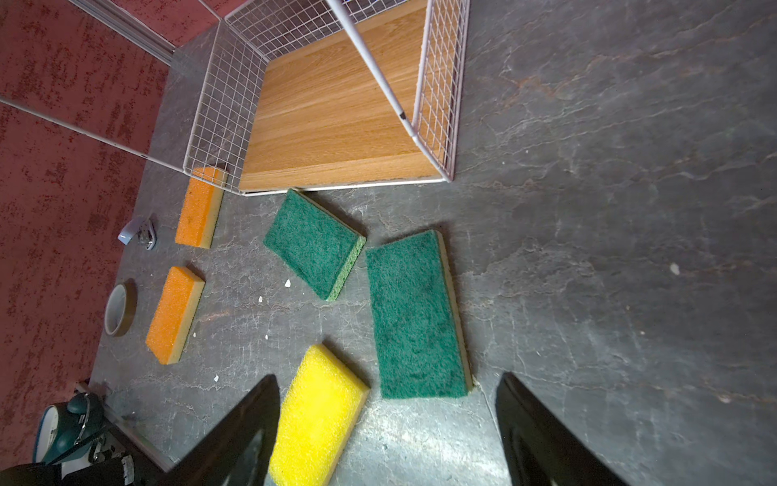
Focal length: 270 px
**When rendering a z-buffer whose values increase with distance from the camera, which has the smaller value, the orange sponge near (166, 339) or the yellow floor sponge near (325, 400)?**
The yellow floor sponge.

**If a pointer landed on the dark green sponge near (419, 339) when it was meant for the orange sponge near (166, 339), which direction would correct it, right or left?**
Left.

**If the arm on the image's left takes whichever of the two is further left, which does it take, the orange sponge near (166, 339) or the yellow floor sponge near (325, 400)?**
The orange sponge.

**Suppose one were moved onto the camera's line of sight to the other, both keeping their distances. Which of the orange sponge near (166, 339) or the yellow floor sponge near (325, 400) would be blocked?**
The orange sponge.

